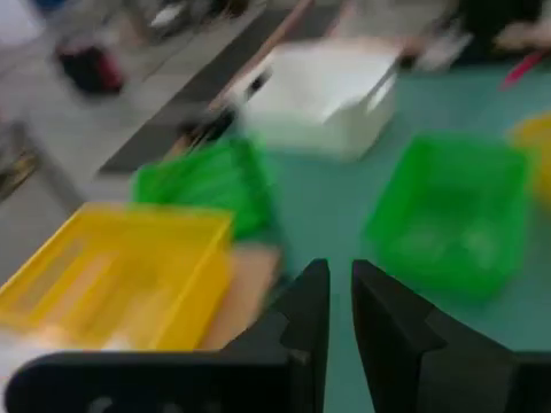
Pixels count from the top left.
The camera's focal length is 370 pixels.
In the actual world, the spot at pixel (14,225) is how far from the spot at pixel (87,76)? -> 5.0 feet
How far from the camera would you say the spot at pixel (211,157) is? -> 1.6 feet
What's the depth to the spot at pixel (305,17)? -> 10.6 feet
